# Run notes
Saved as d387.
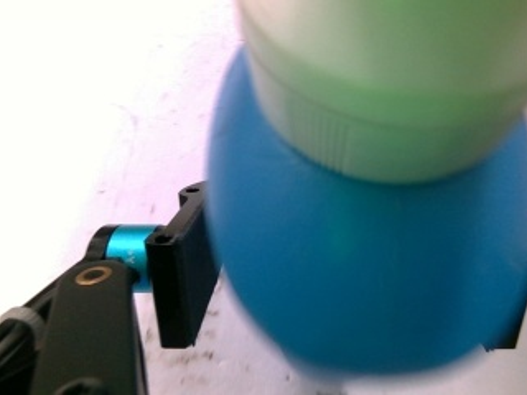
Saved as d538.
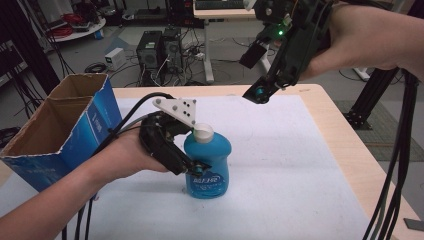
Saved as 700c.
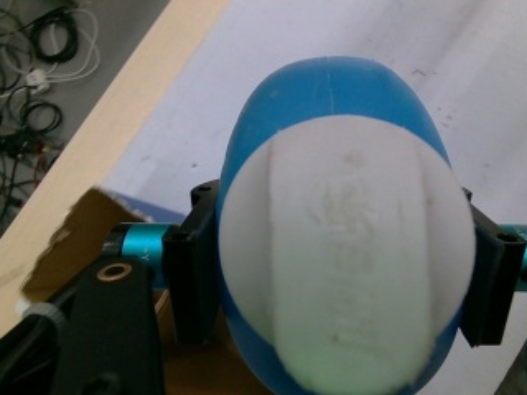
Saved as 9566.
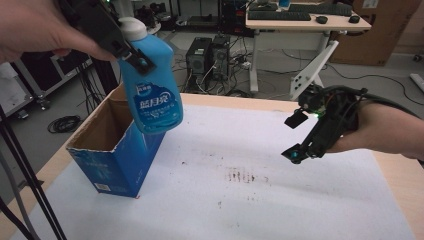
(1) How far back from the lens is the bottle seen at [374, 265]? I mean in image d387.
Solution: Approx. 7.1 centimeters.
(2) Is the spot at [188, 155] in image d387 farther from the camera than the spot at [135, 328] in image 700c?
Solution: Yes.
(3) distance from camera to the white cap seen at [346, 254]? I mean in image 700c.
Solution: Approx. 5.4 centimeters.
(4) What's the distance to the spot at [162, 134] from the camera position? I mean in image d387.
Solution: Approx. 26.4 centimeters.
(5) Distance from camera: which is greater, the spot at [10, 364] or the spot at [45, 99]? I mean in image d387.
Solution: The spot at [45, 99].
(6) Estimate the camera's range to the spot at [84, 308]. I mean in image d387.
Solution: Approx. 6.6 centimeters.
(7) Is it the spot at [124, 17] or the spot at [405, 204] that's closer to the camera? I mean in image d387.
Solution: The spot at [405, 204].
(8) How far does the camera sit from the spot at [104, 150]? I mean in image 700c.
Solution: Approx. 49.6 centimeters.
